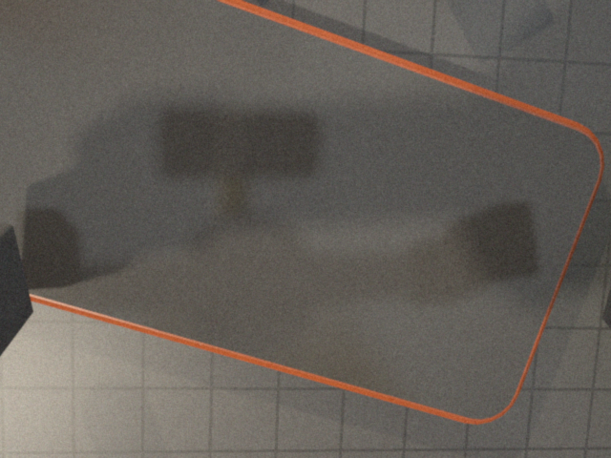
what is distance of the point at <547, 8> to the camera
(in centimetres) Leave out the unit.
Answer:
13.0
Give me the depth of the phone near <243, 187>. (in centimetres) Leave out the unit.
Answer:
12.0
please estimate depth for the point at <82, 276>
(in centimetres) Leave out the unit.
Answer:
11.9
